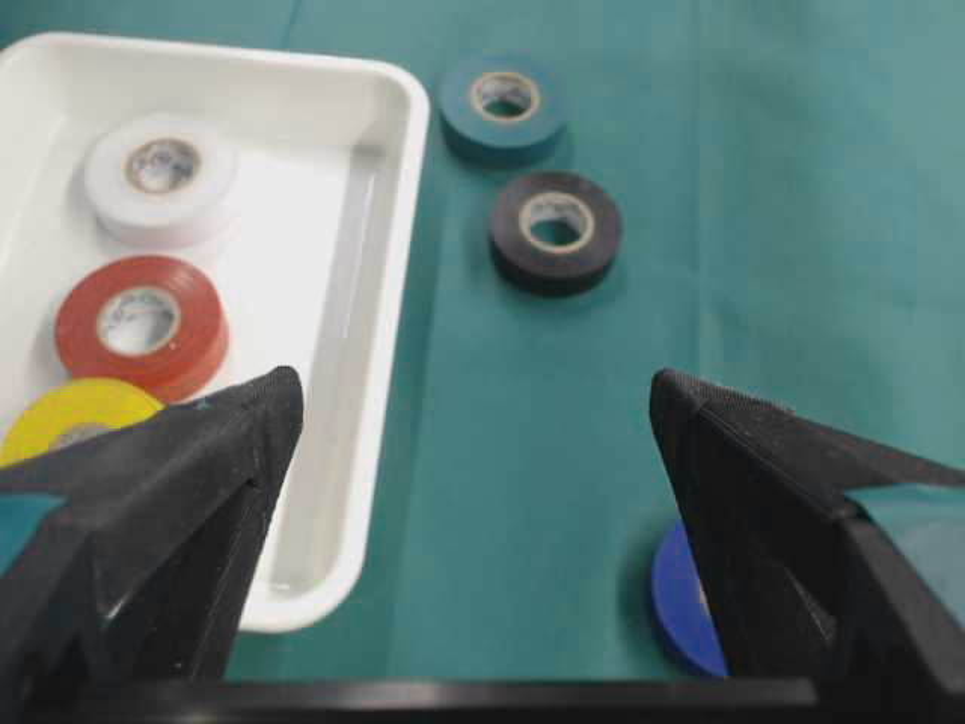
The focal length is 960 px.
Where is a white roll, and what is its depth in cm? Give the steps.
Position in the image: (159, 177)
Edges: (85, 180), (234, 180)
Span in the image = 234 - 85 = 149 px
Actual span: about 7.4 cm
Depth = focal length * actual span / span in the image = 960 * 7.4 / 149 = 47.7 cm
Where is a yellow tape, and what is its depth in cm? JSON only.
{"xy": [79, 411], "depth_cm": 39.8}
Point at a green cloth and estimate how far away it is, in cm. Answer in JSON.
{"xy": [775, 144], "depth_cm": 54.3}
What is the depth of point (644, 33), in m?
0.58
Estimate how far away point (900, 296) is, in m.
0.49
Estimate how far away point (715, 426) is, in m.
0.13
